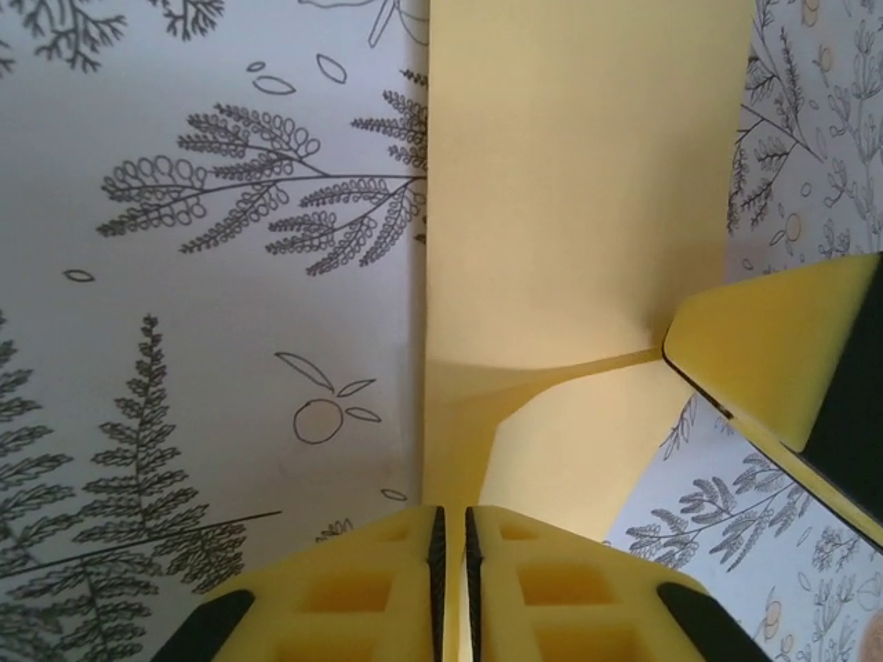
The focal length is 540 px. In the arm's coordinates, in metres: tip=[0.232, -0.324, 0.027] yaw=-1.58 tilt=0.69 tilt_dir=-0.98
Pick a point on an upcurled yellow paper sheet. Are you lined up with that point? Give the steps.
Upcurled yellow paper sheet: at (584, 117)
Spot straight below the gripper: (421, 505)
Gap right in the picture ≈ 0.040 m
Gap up in the picture ≈ 0.078 m
Picture right, in the arm's axes = (cos(yaw), sin(yaw)) = (cos(-1.58), sin(-1.58)) = (-0.009, -1.000)
Picture up, in the arm's axes = (-sin(yaw), cos(yaw)) = (1.000, -0.009)
Move = gap right × picture right + gap up × picture up = 0.040 × (-0.009, -1.000) + 0.078 × (1.000, -0.009) = (0.078, -0.041) m
New position = tip + move = (0.232, -0.324) + (0.078, -0.041) = (0.310, -0.365) m
Distance to move = √(0.078² + (-0.041)²) = 0.088 m
Lined up (within 0.02 m)? 0.088 ≥ 0.02, so no
